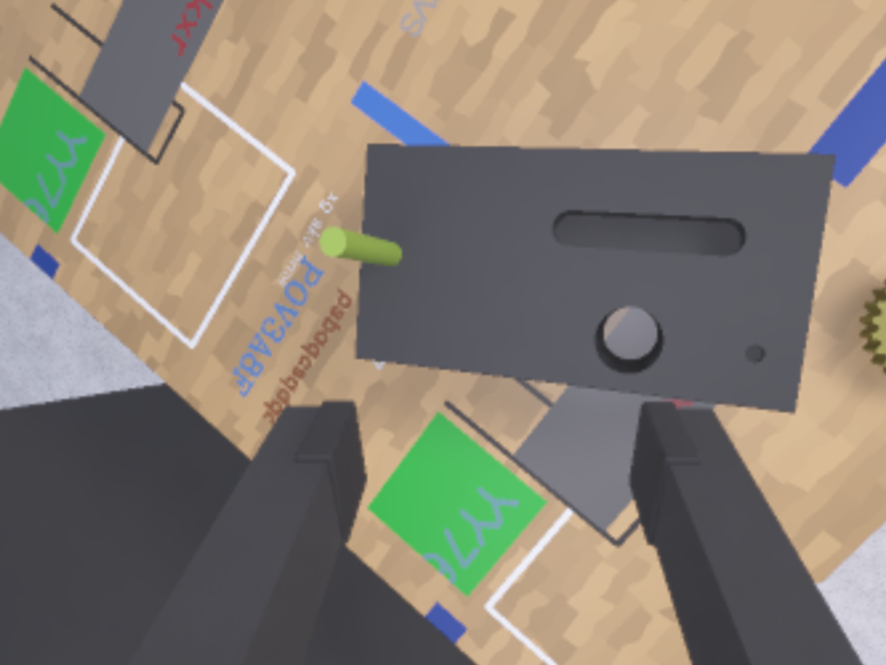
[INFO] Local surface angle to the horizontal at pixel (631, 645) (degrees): 0 deg
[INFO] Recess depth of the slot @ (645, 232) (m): 0.011 meters
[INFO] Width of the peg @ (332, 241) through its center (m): 0.010 meters
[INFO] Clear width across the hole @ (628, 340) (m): 0.026 meters
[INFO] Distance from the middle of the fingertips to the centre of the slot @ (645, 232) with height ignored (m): 0.066 meters
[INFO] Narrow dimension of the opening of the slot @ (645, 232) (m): 0.014 meters
